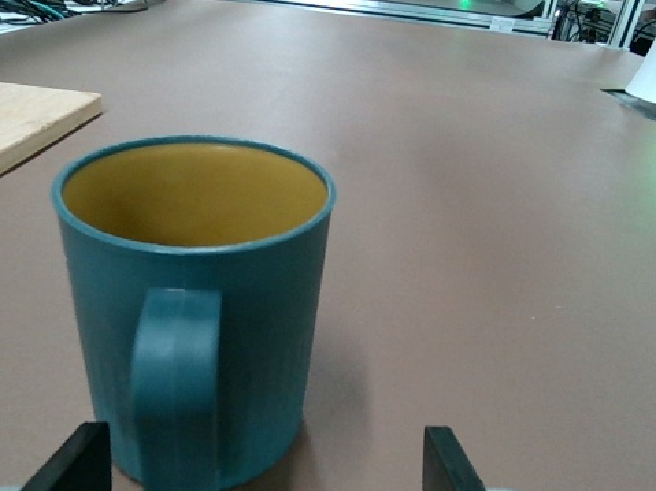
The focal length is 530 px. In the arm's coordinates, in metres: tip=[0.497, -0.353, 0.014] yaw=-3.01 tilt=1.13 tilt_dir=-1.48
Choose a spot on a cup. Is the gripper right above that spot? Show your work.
Cup: at (197, 298)
Where the gripper would land: (269, 434)
Error right in the image ~ -0.018 m
Error up in the image ~ -0.010 m (measured parallel to the ground, though from here the point appears above the landing spot)
Image right, in the arm's axes = (cos(yaw), sin(yaw)) = (cos(-3.01), sin(-3.01)) = (-0.991, -0.131)
Image up, in the arm's axes = (-sin(yaw), cos(yaw)) = (0.131, -0.991)
Move = error right * image right + error up * image up = -0.018 * (-0.991, -0.131) + (-0.010) * (0.131, -0.991) = (0.017, 0.012) m
Goal = tip + move = (0.497, -0.353) + (0.017, 0.012) = (0.514, -0.341) m
Length of the move = sqrt(0.017**2 + 0.012**2) = 0.021 m
Lined up (within 0.02 m)? 0.021 >= 0.02, so no
